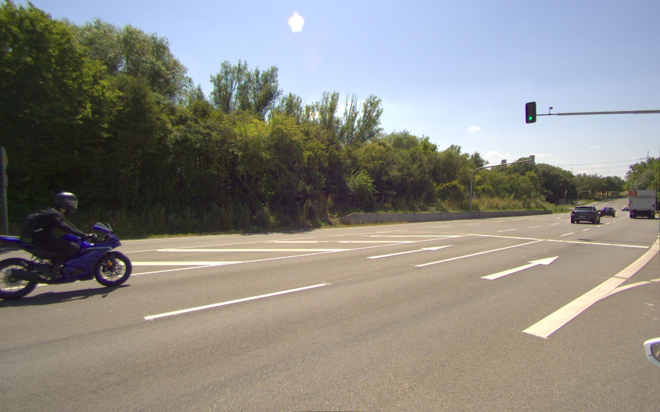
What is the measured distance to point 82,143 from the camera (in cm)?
1689

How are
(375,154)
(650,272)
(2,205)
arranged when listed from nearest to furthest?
(650,272) → (2,205) → (375,154)

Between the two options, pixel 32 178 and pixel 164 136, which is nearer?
pixel 32 178

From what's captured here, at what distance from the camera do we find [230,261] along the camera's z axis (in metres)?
8.25

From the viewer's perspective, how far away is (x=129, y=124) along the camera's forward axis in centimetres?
1661

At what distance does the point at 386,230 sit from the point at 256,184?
9.02 meters

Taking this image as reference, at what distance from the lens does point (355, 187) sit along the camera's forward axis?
95.1 feet

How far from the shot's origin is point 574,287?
6.17m

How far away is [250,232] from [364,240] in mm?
6465

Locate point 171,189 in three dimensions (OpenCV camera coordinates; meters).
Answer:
(-8.97, -1.00, 18.78)

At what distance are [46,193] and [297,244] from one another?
1230 cm

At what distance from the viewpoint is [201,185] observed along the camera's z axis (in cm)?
1977

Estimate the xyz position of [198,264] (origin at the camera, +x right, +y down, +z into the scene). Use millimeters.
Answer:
(-3184, 1282, 8034)

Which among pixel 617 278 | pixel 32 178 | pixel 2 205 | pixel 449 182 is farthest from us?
pixel 449 182

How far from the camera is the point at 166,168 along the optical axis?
62.8 feet

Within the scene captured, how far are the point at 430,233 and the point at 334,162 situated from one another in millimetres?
14201

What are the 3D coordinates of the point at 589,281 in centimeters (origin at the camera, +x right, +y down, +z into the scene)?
(502, 137, 661)

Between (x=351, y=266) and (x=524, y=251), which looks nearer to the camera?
(x=351, y=266)

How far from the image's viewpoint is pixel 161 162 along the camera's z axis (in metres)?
18.2

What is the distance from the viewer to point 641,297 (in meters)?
5.60

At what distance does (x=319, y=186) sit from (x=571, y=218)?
21879 mm

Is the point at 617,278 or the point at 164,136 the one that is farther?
the point at 164,136

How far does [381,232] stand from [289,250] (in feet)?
23.2
